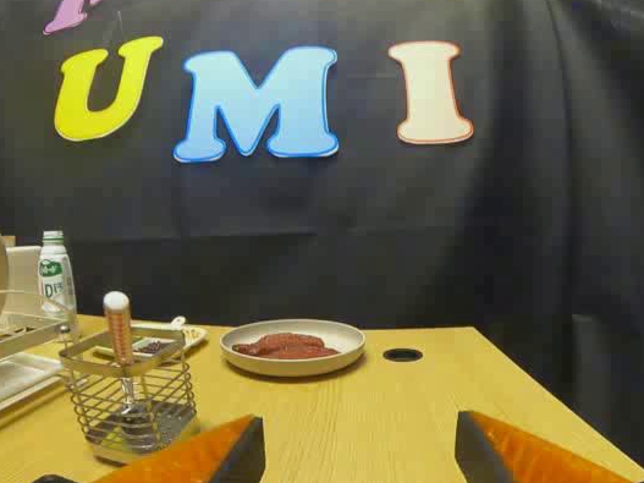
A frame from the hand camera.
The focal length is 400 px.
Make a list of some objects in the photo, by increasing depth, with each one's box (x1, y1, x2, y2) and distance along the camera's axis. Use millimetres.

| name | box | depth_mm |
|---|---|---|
| white plastic bottle | [38, 230, 76, 317] | 489 |
| white shallow bowl | [220, 319, 365, 378] | 553 |
| colorful letter | [54, 37, 164, 142] | 733 |
| colorful letter | [175, 46, 338, 163] | 782 |
| colorful letter | [389, 42, 474, 144] | 803 |

